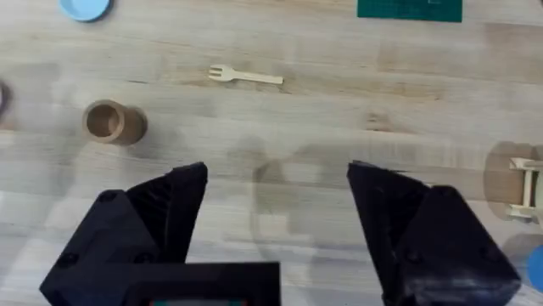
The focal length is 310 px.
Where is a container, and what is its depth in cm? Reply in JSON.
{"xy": [113, 121], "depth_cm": 44.4}
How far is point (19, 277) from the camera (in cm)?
45.5
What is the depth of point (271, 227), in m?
0.46
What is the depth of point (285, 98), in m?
0.48
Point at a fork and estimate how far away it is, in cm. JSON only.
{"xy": [244, 76], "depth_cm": 47.1}
